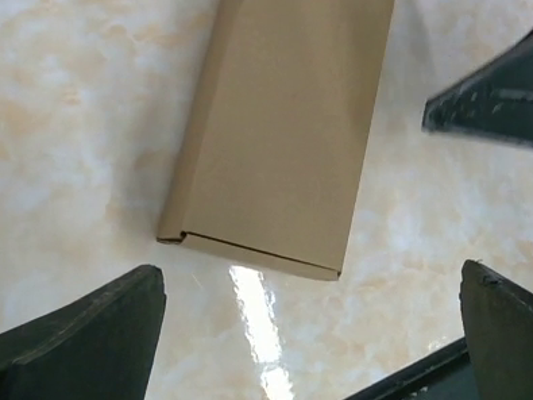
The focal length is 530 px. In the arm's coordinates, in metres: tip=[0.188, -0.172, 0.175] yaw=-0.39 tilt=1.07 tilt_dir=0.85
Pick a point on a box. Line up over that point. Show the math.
Box: pixel (265, 187)
Spot straight below the gripper: (160, 271)
Gap right in the picture: about 0.039 m
Gap up in the picture: about 0.043 m
Picture right, in the arm's axes = (cos(yaw), sin(yaw)) = (cos(-0.39), sin(-0.39)) = (0.925, -0.380)
Picture up, in the arm's axes = (-sin(yaw), cos(yaw)) = (0.380, 0.925)
Move = gap right * picture right + gap up * picture up = 0.039 * (0.925, -0.380) + 0.043 * (0.380, 0.925) = (0.052, 0.025) m
Goal = tip + move = (0.188, -0.172) + (0.052, 0.025) = (0.240, -0.147) m
Length of the move = sqrt(0.052^2 + 0.025^2) = 0.058 m
Lined up before moving (within 0.02 m)? 0.058 >= 0.02, so no
